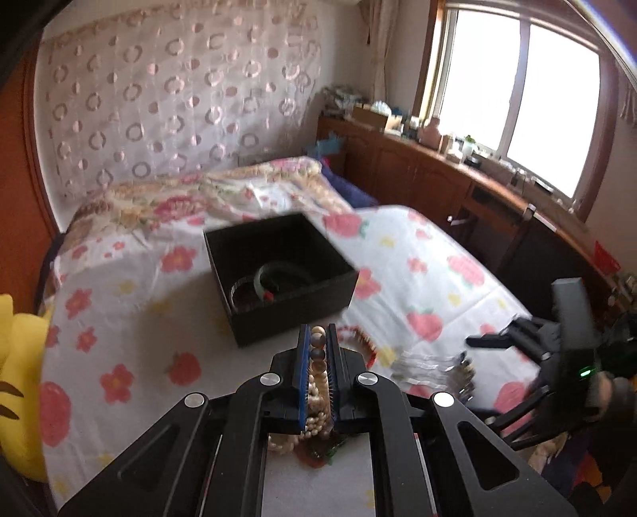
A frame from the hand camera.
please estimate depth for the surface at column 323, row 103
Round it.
Approximately 184 cm

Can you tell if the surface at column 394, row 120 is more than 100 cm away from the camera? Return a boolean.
True

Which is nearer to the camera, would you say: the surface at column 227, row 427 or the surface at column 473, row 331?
The surface at column 227, row 427

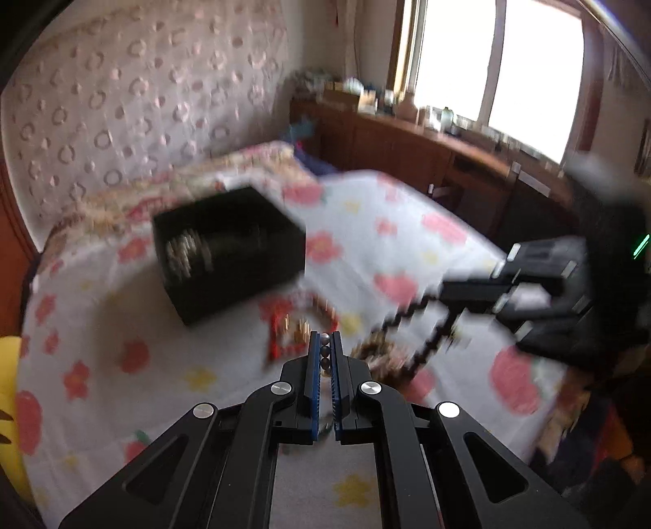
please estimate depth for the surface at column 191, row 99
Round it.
Approximately 130 cm

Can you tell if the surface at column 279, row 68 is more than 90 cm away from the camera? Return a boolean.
True

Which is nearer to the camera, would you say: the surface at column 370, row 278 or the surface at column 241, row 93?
The surface at column 370, row 278

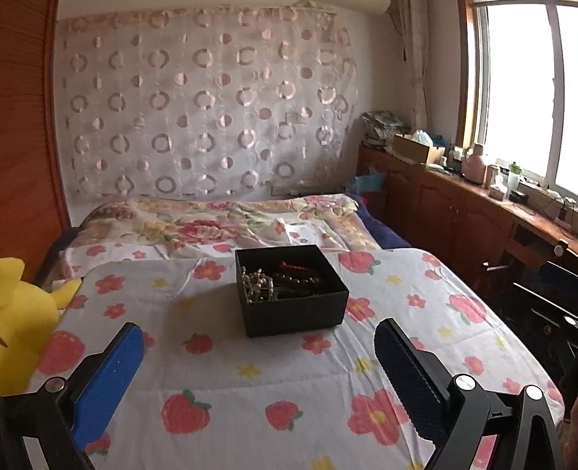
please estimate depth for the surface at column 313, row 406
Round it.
Approximately 25 cm

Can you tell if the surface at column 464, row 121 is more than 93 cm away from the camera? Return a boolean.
True

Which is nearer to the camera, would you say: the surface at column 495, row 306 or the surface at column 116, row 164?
The surface at column 495, row 306

